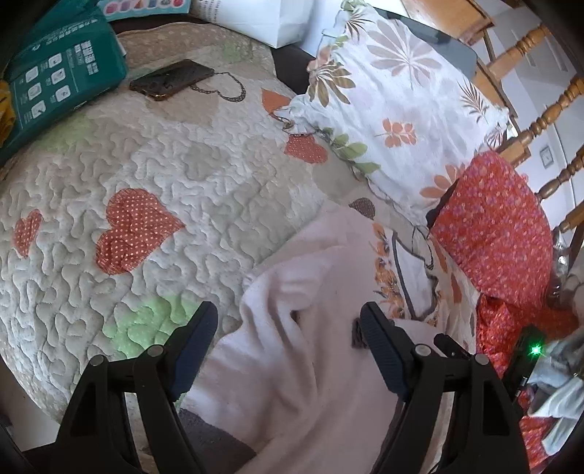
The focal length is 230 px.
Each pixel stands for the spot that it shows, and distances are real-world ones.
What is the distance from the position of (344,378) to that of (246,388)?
0.118 meters

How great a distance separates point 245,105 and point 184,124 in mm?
134

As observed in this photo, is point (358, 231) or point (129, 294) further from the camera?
point (358, 231)

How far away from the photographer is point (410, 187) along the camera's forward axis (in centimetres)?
41.6

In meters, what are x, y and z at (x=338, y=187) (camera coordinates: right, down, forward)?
(0.085, -0.099, 0.374)

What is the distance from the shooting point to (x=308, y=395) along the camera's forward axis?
179mm

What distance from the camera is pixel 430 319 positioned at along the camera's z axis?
351mm

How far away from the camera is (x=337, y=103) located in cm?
36.9

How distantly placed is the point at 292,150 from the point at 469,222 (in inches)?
21.41

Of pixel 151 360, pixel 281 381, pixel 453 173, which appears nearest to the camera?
pixel 151 360

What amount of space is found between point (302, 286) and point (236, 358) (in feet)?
0.314

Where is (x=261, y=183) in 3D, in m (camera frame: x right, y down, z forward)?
(-0.036, -0.079, 0.287)

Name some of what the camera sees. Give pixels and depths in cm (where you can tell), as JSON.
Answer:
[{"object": "quilted bed cover", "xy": [175, 182], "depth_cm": 21.6}, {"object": "floral pillow", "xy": [398, 109], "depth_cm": 35.0}, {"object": "chain", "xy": [244, 91]}, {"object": "red flowered cushion", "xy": [496, 226]}, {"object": "teal pack", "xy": [58, 84]}]

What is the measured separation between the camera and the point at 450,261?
1.784 ft

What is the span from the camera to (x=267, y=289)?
19.3 centimetres

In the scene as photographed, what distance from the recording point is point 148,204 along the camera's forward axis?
0.190m

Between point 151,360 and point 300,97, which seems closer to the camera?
point 151,360

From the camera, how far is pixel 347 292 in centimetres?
28.0
